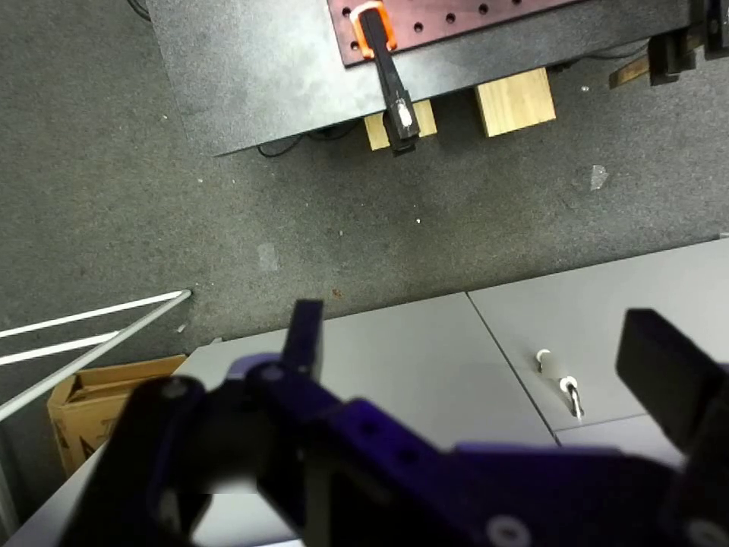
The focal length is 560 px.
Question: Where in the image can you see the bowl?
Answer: can't see any bowl

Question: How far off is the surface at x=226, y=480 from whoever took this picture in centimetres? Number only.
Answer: 11.6

